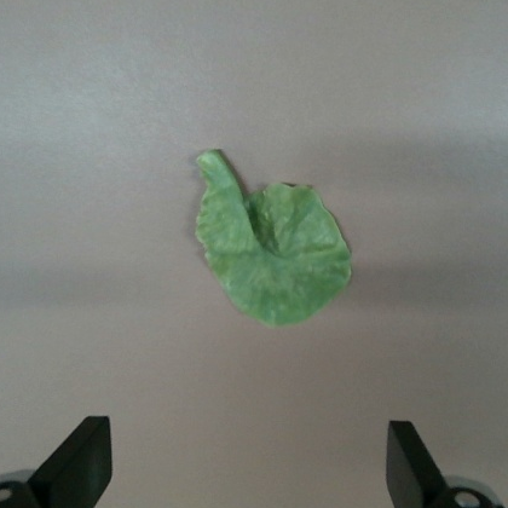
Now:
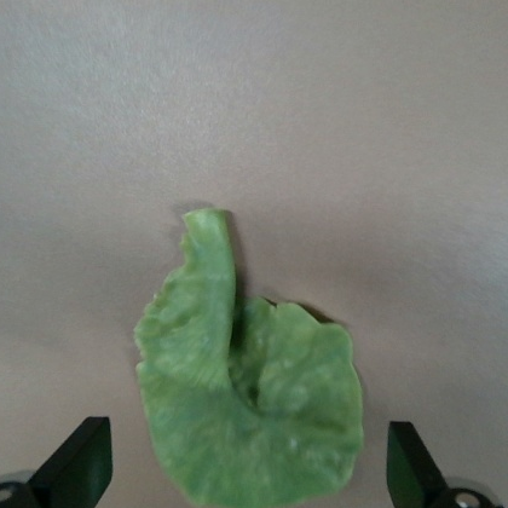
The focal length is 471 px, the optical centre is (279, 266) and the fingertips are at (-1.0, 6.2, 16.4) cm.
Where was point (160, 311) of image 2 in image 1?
[205, 218]
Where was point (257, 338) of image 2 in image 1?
[264, 213]
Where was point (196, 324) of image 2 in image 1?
[227, 216]
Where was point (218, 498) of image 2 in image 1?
[281, 318]
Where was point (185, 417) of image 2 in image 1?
[243, 276]
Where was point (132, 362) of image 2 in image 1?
[201, 256]
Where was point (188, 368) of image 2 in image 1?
[232, 243]
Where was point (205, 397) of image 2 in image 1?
[249, 258]
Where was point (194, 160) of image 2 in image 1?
[188, 128]
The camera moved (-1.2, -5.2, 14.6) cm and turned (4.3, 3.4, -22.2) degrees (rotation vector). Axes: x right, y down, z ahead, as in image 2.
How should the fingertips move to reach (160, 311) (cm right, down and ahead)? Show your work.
In image 1: (205, 218)
Lens distortion: small
Corrected for the turn = (205, 218) rotated by (-4.3, -3.4, 22.2) degrees = (194, 223)
Shift in y = 223 - 311 = -88 px
Pixels from centre = 223 - 266 = -43 px
Depth = (focal length · move down - pixels from centre · move ahead) / shift = (471 · (-5.2) - (-43) · 14.6) / (-88) = (-2449.2 - (-627.8)) / (-88) = -1821.4 / (-88) = 20.7 cm
Right of the camera = (x - centre x) · depth / focal length = (160 - 279) · 20.7 / 471 = -5.2 cm
Down from the camera = (y - centre y) · depth / focal length = (311 - 266) · 20.7 / 471 = 2.0 cm
Offset = (right, down, depth) - fingertips = (-5.2, 2.0, 20.7) - (-1.0, 6.2, 16.4) = (-4.2, -4.2, 4.3) cm
Between the fingers? no
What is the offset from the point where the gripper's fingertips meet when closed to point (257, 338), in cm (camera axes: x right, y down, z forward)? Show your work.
In image 1: (264, 213)
Lens distortion: small
Corrected for the turn = (264, 213) rotated by (-4.3, -3.4, 22.2) degrees = (251, 241)
Shift in y = 241 - 338 = -97 px
Pixels from centre = 241 - 266 = -25 px
Depth = (focal length · move down - pixels from centre · move ahead) / shift = (471 · (-5.2) - (-25) · 14.6) / (-97) = (-2449.2 - (-365)) / (-97) = -2084.2 / (-97) = 21.5 cm
Right of the camera = (x - centre x) · depth / focal length = (257 - 279) · 21.5 / 471 = -1.0 cm
Down from the camera = (y - centre y) · depth / focal length = (338 - 266) · 21.5 / 471 = 3.3 cm
Offset = (right, down, depth) - fingertips = (-1.0, 3.3, 21.5) - (-1.0, 6.2, 16.4) = (0.0, -2.9, 5.1) cm
Between the fingers? no
